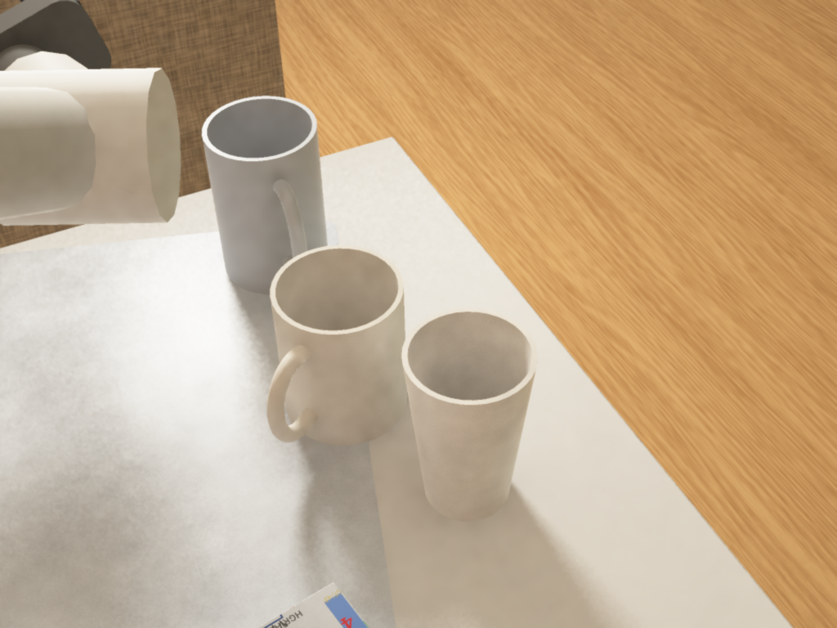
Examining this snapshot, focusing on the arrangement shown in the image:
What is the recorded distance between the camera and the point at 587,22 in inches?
89.89

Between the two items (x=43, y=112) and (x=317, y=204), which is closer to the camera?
(x=43, y=112)

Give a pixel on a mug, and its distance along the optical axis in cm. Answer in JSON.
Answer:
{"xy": [265, 186], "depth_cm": 74.1}

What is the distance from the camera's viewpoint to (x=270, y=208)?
29.66 inches

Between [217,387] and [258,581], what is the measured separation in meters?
0.154

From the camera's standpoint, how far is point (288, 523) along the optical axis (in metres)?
0.661

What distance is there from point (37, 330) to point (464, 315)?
1.066 ft

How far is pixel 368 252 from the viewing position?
0.690 meters

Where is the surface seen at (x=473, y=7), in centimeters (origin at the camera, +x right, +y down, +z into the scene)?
(11.3, -62.4, 233.4)

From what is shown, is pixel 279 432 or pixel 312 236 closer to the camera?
pixel 279 432

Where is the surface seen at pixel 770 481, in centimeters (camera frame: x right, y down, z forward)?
(44.2, 21.0, 143.8)

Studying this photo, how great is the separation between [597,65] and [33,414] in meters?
1.640

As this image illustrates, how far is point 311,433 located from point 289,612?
150 mm

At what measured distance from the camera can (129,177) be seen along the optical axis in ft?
1.839

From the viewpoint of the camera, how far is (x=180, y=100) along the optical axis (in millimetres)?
1204

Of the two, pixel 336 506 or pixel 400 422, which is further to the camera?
pixel 400 422

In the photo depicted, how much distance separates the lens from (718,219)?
71.69 inches

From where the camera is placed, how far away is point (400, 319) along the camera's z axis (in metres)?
0.668
